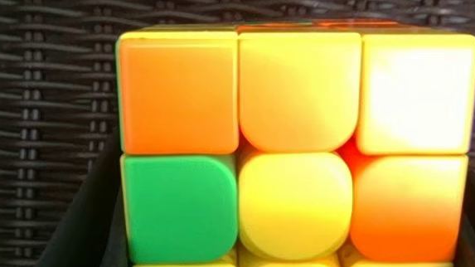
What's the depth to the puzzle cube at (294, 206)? 9.4 cm.
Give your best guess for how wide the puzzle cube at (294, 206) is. 2.0 cm.
